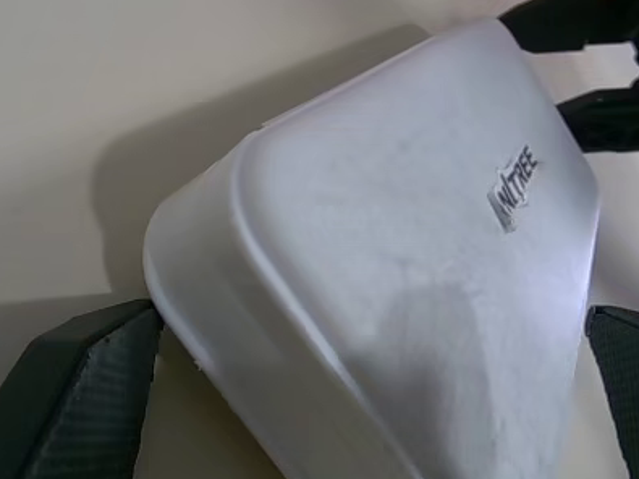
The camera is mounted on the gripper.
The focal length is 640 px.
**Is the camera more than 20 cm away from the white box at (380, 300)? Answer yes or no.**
no

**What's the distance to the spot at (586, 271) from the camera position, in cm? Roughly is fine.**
The spot at (586, 271) appears at a camera distance of 17 cm.

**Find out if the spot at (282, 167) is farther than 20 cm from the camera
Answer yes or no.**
no

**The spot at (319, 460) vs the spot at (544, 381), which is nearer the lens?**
Between the spot at (544, 381) and the spot at (319, 460), the nearer to the camera turns out to be the spot at (319, 460).

